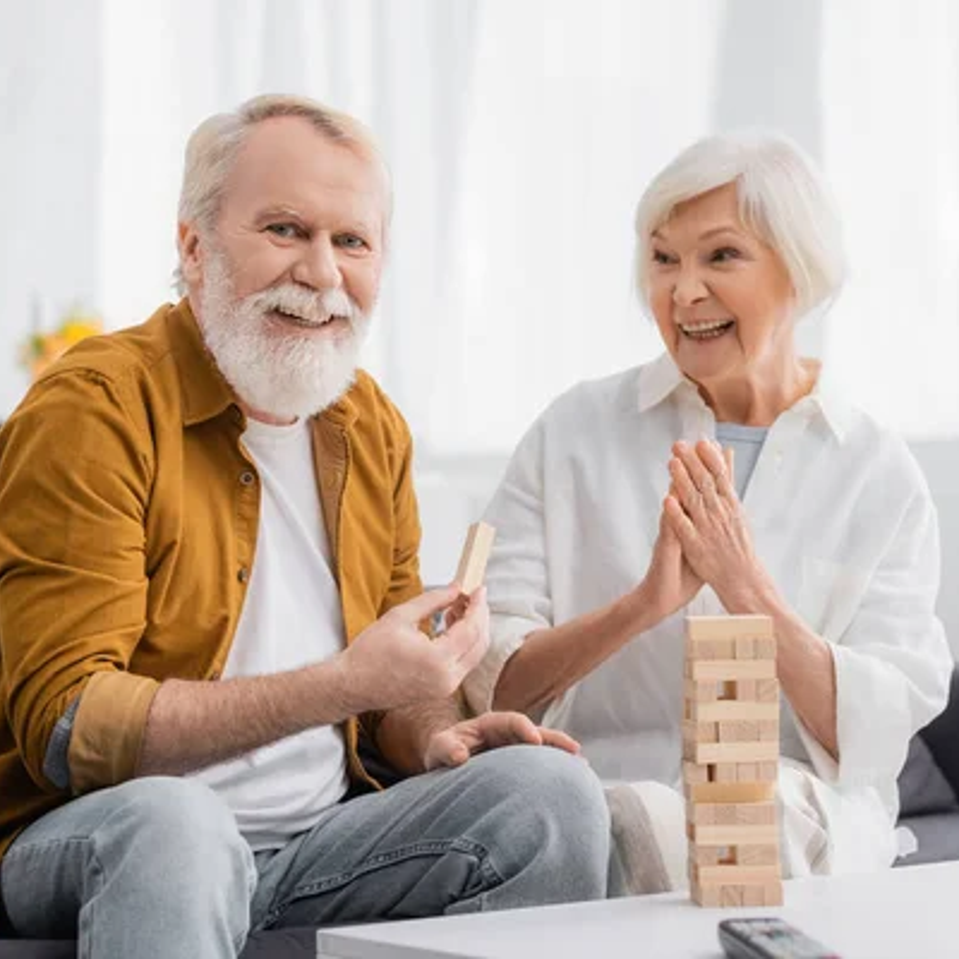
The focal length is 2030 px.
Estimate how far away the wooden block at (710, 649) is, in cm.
188.5
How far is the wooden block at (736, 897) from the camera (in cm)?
189.0
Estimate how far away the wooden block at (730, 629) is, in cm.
188.7
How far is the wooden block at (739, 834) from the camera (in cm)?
187.7
